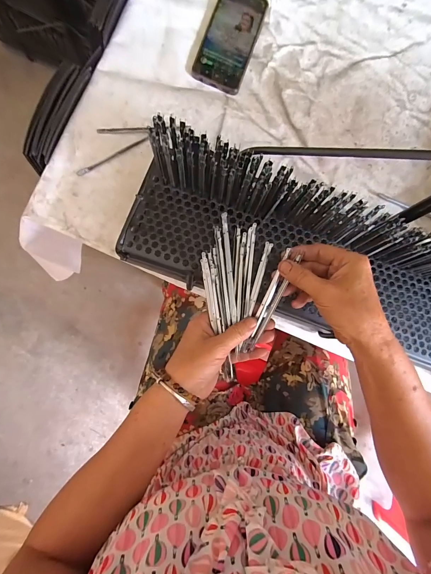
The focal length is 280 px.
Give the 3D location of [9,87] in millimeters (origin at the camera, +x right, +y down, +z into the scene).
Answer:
(-777, -751, 1153)

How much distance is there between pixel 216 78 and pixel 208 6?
0.389ft

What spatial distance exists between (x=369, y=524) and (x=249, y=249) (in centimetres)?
29.8

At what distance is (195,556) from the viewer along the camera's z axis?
7.98 inches

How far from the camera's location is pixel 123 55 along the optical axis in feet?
1.45

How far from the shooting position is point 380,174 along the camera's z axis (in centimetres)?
46.6

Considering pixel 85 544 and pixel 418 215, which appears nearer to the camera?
pixel 85 544

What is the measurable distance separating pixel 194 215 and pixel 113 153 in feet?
0.59

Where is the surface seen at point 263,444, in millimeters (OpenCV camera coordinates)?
(71, 231, 388)

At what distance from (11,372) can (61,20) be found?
1.06 meters

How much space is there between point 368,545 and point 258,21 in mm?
691

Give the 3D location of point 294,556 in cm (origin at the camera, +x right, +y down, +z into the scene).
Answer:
(6.3, 21.3, 20.3)

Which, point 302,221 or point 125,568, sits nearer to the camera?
point 125,568

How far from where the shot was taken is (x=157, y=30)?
0.46 metres

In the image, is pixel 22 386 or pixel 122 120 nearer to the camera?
pixel 122 120

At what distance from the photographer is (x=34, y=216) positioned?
0.41m

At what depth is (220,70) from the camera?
0.45 m

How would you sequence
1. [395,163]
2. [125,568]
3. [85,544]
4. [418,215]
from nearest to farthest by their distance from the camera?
[125,568] → [85,544] → [418,215] → [395,163]

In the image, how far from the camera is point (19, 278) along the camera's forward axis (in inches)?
38.10

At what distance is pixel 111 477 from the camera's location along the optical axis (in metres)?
0.27

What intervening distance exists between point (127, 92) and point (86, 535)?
0.54 meters

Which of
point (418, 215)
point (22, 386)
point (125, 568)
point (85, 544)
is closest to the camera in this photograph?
point (125, 568)

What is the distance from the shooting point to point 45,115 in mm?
412
